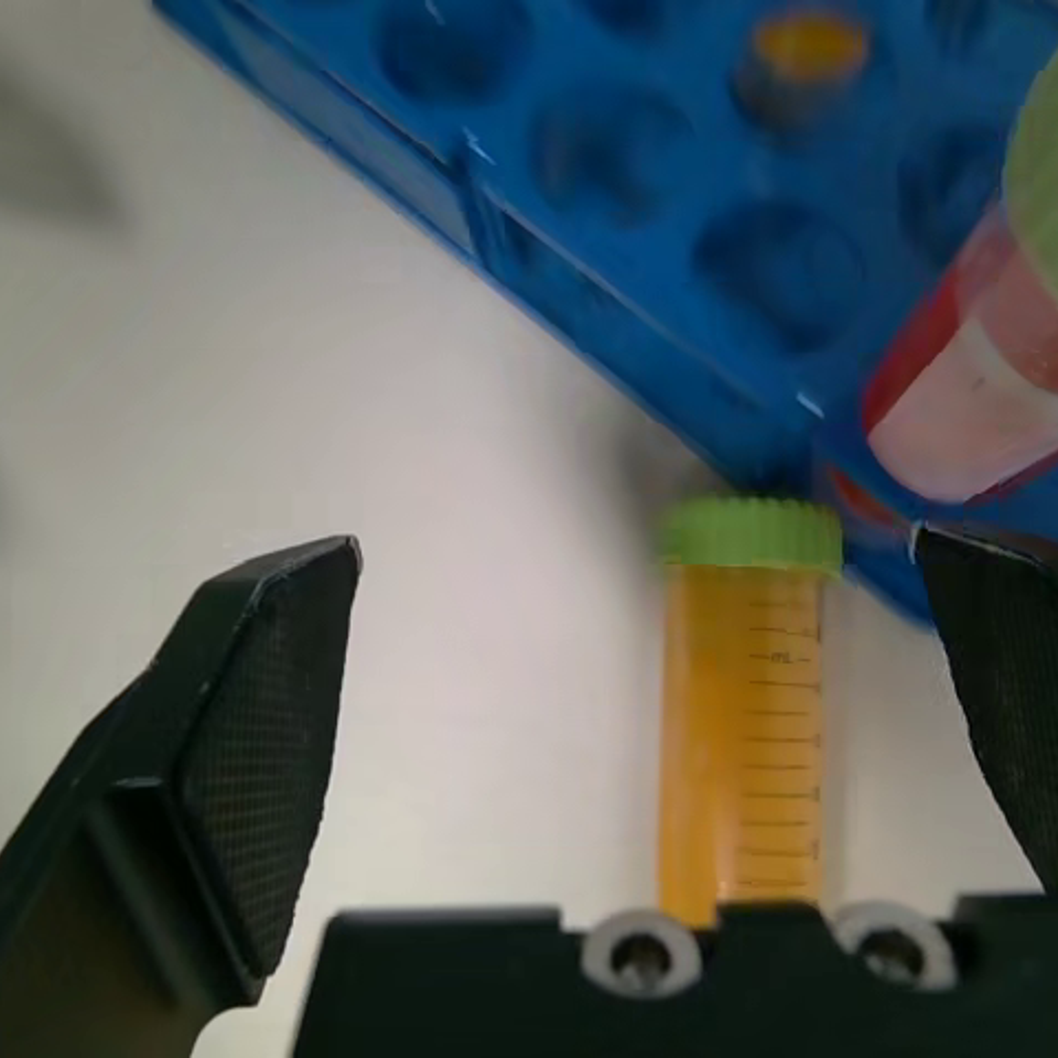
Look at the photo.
Operator: Teleop here, how wide is the green cap at [774, 534] so I can set the jaws?
Robot: about 0.5 inches
Operator: how long is the thing, the green cap at [774, 534]
Robot: about 1.3 inches
